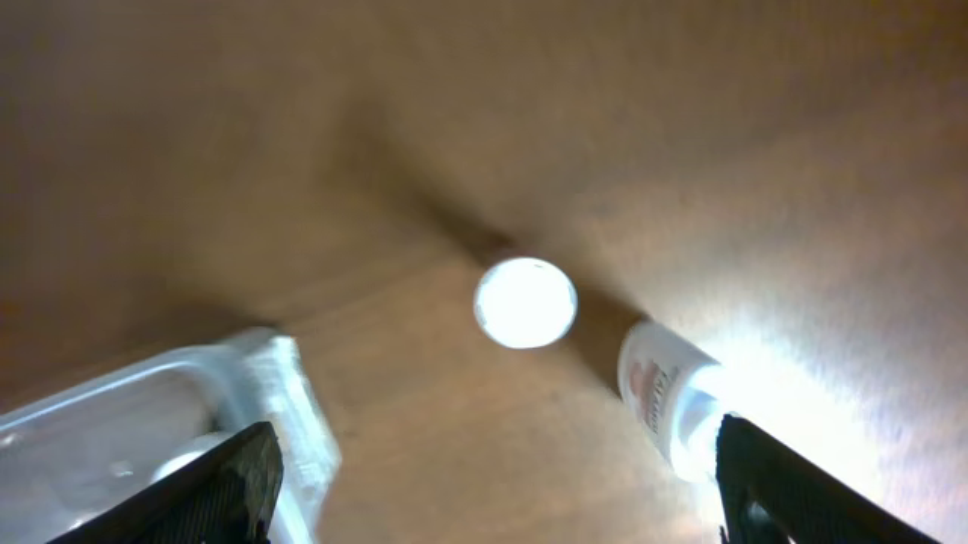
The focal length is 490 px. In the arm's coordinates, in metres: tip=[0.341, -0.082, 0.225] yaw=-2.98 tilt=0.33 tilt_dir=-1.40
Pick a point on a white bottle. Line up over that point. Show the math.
White bottle: at (676, 390)
Spot straight below the gripper: (481, 290)
Gap right in the picture: about 0.096 m
Gap up in the picture: about -0.037 m
Picture right, in the arm's axes = (cos(yaw), sin(yaw)) = (cos(-2.98), sin(-2.98)) = (-0.987, -0.161)
Picture up, in the arm's axes = (-sin(yaw), cos(yaw)) = (0.161, -0.987)
Move = gap right * picture right + gap up * picture up = 0.096 * (-0.987, -0.161) + (-0.037) * (0.161, -0.987) = (-0.101, 0.021) m
New position = tip + move = (0.341, -0.082) + (-0.101, 0.021) = (0.240, -0.061) m
Distance to move = sqrt((-0.101)^2 + 0.021^2) = 0.103 m
Already lined up (within 0.02 m)? 0.103 >= 0.02, so no
